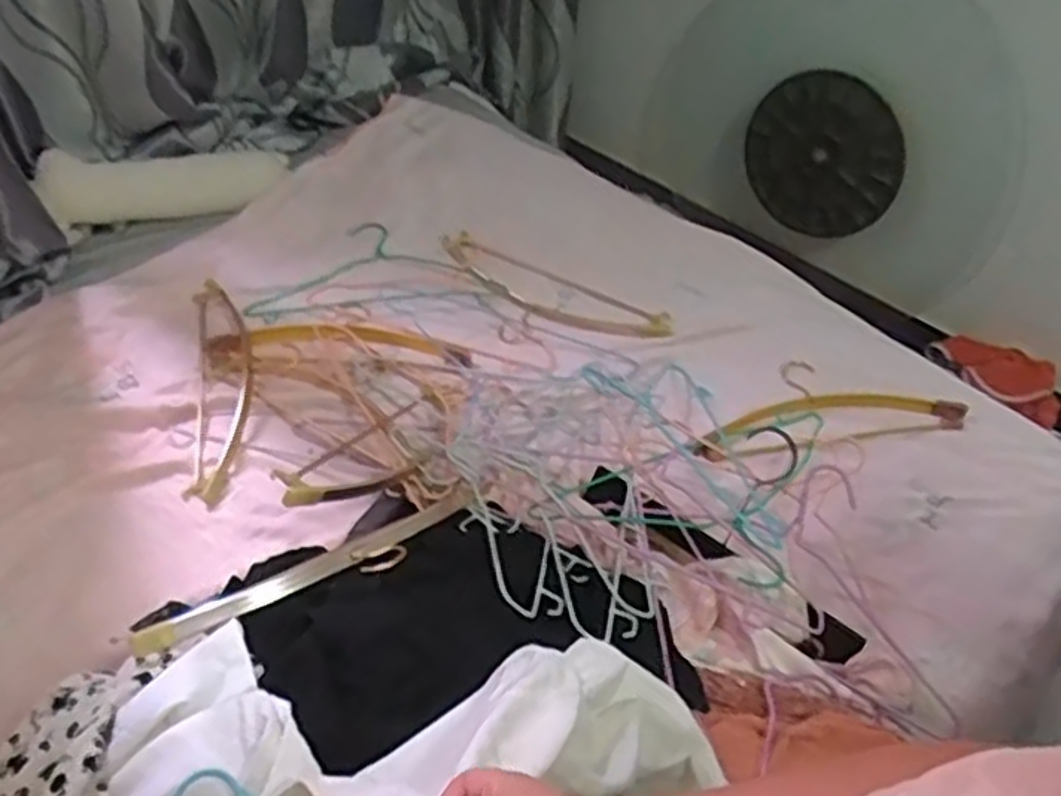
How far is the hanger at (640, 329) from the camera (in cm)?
133.1
